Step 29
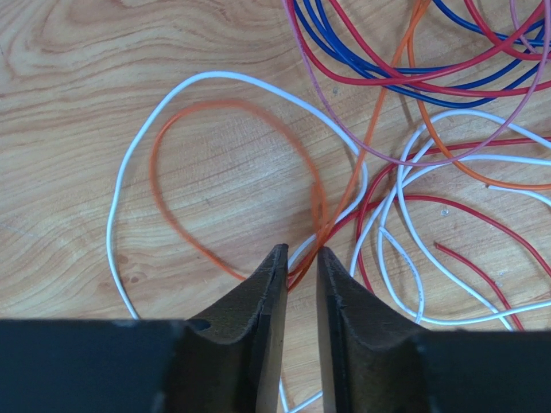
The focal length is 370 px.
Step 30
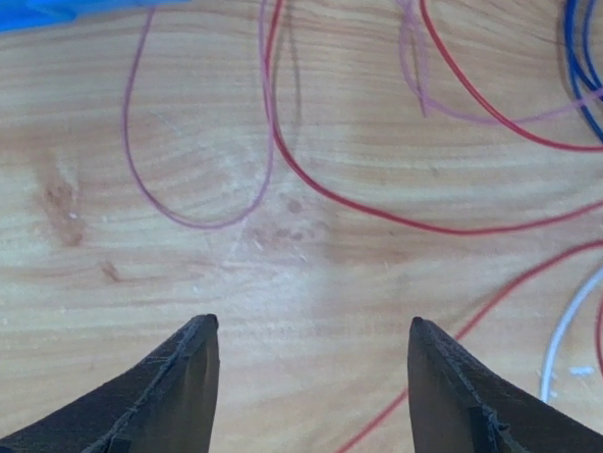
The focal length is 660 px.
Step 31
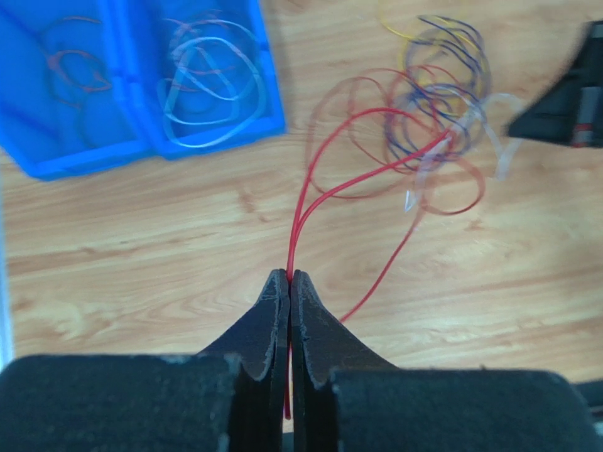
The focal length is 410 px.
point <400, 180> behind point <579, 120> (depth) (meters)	0.168
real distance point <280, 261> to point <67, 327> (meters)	0.282
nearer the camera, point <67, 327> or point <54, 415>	point <54, 415>
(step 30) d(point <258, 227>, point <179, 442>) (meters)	0.154
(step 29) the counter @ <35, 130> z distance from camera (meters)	0.169
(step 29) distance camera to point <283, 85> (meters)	0.143
